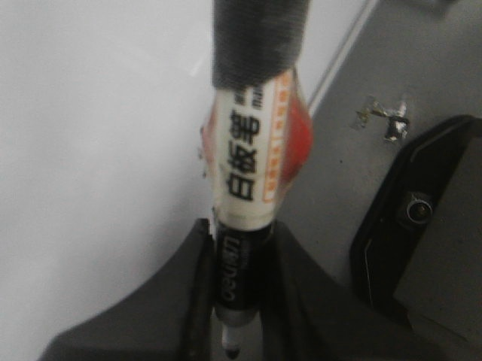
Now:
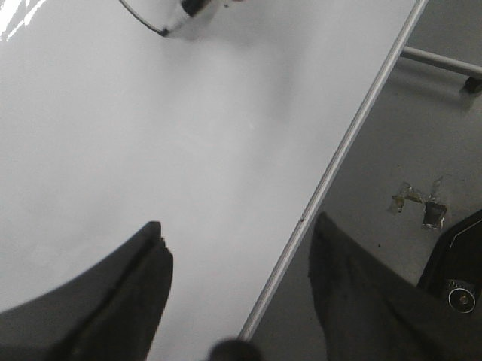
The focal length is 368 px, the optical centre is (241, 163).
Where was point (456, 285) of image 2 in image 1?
[415, 197]
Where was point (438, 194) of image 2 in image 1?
[402, 107]
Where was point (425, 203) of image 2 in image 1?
[389, 117]
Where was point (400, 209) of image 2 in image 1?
[364, 124]
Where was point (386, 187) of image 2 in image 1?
[351, 102]
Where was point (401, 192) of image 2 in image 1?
[365, 107]
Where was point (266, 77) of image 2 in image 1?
out of view
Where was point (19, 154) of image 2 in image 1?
out of view
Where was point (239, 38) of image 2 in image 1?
out of view
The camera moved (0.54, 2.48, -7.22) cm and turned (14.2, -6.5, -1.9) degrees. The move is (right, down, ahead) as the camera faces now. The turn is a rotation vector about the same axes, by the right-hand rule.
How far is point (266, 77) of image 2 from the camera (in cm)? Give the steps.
Match in image 1: out of view, so can't triangulate
Estimated depth ~ 35.8 cm
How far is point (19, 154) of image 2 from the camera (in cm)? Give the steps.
Match in image 1: out of view, so can't triangulate
Estimated depth ~ 25.1 cm
